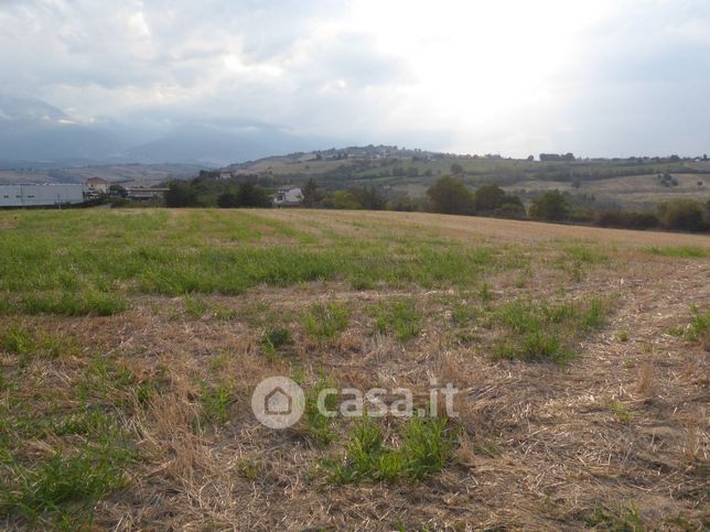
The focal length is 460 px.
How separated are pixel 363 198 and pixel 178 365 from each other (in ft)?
243

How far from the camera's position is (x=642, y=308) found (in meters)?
7.04

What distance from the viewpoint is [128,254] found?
10914mm

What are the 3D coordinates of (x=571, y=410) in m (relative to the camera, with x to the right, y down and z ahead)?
(1.83, 1.22, 3.85)

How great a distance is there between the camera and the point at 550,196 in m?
63.5

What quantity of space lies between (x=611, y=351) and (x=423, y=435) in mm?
3050

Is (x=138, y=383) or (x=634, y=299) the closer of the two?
(x=138, y=383)

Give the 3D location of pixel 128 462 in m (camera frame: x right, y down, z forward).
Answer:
(-1.53, 1.33, 3.08)

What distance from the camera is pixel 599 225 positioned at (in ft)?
194

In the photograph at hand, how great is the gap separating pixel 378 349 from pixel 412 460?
2121mm

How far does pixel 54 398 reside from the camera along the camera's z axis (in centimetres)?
387

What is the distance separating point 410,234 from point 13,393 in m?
19.3

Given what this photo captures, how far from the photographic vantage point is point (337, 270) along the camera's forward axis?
9484 mm

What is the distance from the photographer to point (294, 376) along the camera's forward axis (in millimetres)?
4383

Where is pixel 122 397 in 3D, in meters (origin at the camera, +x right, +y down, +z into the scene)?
(-1.97, 1.12, 3.88)

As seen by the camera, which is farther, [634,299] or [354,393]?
[634,299]

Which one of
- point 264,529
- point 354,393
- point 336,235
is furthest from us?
point 336,235

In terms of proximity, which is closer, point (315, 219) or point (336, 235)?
point (336, 235)

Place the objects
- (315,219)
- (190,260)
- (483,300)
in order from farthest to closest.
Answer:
(315,219)
(190,260)
(483,300)

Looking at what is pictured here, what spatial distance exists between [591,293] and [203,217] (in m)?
26.3

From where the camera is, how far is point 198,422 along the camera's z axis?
3592 millimetres

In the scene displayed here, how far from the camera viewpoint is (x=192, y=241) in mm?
15453

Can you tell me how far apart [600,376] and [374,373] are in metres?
2.23
